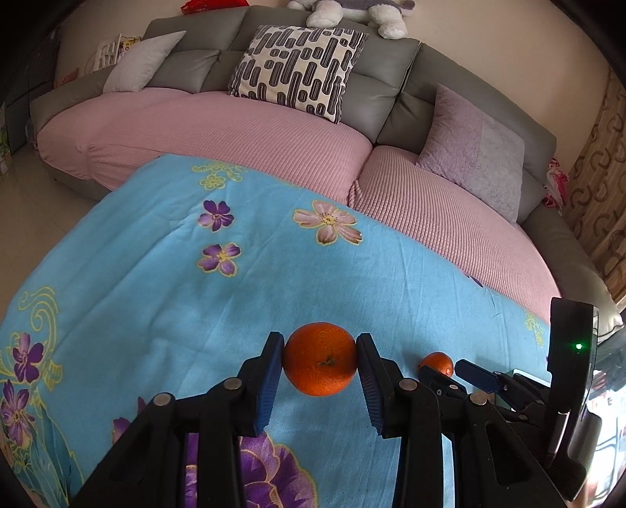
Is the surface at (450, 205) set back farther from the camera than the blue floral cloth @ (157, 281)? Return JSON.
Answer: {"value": true}
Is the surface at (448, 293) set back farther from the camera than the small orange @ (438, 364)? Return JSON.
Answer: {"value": true}
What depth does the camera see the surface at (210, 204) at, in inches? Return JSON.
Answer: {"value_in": 9.8}
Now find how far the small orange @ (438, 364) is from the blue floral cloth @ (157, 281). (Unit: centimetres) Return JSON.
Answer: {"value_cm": 26.3}
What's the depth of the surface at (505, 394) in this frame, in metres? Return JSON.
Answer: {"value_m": 0.139}
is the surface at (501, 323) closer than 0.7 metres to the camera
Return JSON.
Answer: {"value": true}
